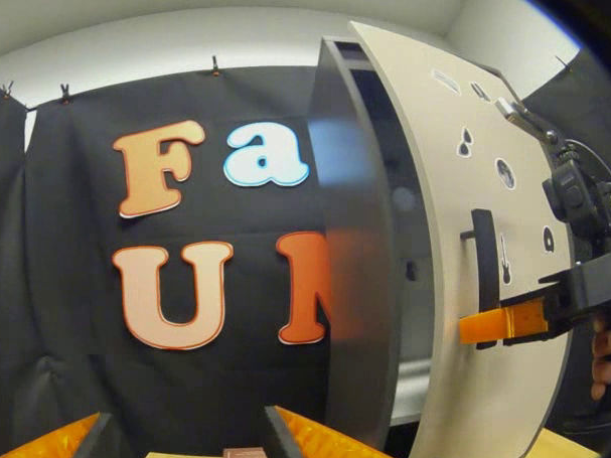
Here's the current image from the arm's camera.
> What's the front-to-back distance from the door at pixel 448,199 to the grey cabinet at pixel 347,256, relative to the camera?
15.3 cm.
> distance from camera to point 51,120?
75.0 cm.
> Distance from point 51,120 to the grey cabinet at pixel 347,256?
99.2 cm.
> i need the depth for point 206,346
71.5 cm.
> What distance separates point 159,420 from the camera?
65.9 cm.
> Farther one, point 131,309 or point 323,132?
Point 131,309.
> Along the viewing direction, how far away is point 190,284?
73.6 cm.
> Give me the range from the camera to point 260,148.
85.7 cm.
